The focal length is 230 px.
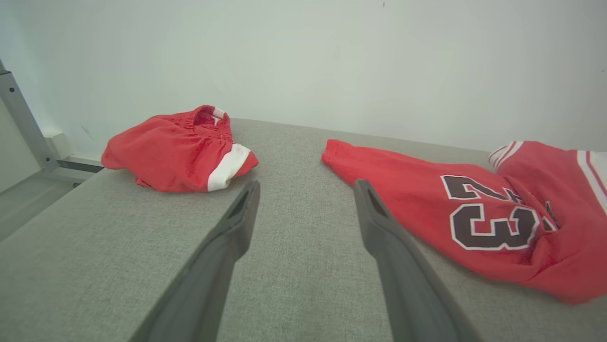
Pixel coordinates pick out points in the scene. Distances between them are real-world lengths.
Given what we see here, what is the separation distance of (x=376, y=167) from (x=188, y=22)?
574 millimetres

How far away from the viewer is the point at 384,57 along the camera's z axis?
540 mm

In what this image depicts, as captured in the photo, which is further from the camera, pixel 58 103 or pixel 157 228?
pixel 58 103

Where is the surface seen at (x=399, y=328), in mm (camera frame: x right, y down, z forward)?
(26, 41, 63)

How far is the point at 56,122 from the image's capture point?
27.06 inches

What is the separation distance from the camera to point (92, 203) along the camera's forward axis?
0.811ft

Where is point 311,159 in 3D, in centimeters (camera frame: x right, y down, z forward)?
(0.7, -3.3, 33.9)

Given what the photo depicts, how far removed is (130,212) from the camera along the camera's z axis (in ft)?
0.769

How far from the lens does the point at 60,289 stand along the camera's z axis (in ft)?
0.551

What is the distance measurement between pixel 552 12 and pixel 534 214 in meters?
0.587

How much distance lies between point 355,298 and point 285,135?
30.0 centimetres

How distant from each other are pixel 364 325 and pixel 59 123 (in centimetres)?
103.3

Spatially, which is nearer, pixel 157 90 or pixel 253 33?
pixel 253 33

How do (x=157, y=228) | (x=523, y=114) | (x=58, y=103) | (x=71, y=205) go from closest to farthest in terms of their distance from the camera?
(x=157, y=228) → (x=71, y=205) → (x=523, y=114) → (x=58, y=103)

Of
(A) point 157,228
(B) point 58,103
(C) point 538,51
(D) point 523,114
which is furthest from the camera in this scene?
(B) point 58,103

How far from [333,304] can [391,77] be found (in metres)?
0.555

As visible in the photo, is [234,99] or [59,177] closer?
[234,99]

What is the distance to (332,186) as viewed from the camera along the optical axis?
0.288m

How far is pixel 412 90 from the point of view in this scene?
1.884 ft

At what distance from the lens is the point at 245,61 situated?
56.7 cm

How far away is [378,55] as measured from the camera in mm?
539

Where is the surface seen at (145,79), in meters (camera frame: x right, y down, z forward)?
(-0.440, -0.280, 0.604)

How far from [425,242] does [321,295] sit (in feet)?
0.397
